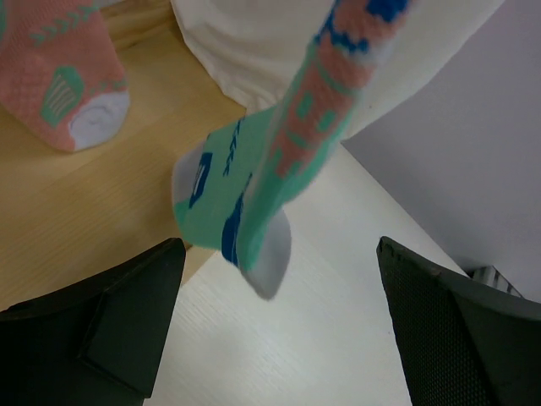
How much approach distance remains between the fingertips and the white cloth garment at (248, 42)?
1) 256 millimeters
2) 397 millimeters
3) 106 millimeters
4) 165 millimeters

1) 256 millimeters

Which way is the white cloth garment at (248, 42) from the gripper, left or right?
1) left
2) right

1) left

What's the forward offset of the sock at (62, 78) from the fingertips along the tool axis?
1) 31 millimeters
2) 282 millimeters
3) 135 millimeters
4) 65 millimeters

3) 135 millimeters

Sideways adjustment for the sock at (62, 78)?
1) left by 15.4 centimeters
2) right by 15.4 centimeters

1) left by 15.4 centimeters

